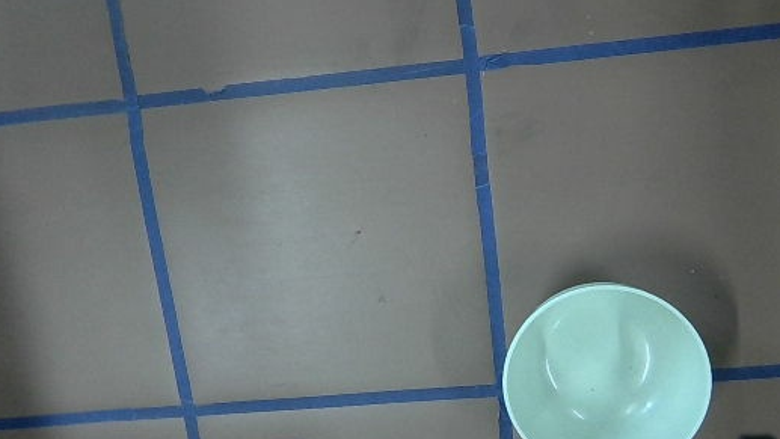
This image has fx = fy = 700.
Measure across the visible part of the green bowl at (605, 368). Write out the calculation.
Physical span ≈ 13.4 cm
Edges: (503, 380), (711, 380)
Span in the image = 711 - 503 = 208 px
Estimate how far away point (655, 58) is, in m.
0.471
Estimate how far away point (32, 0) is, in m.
0.497
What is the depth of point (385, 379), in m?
0.531
